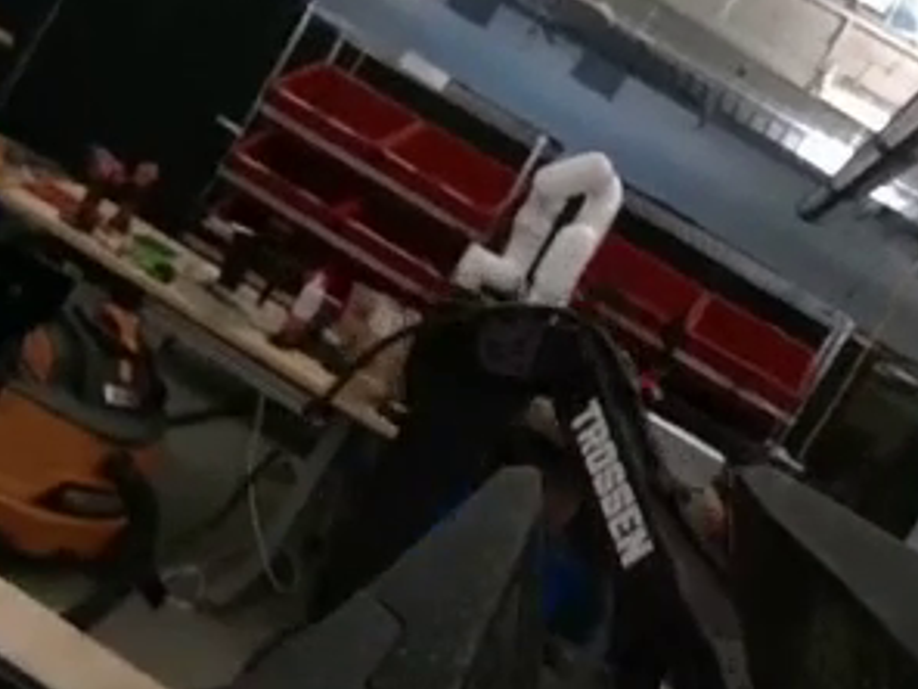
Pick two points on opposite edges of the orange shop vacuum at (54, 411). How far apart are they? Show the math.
Real size ≈ 63.4 cm
Opposite edges: (39, 553), (65, 309)
Size in the image = √((65 − 39)² + (553 − 309)²) = 245 px
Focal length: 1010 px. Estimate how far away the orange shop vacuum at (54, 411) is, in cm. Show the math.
Distance = focal length × real size / size in the image = 1010 × 63.4 / 245 = 261.4 cm
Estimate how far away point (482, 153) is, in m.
4.319
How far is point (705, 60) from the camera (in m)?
4.554
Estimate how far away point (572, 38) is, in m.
4.986
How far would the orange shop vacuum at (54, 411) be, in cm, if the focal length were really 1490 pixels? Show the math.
Distance = focal length × real size / size in the image = 1490 × 63.4 / 245 = 385.6 cm
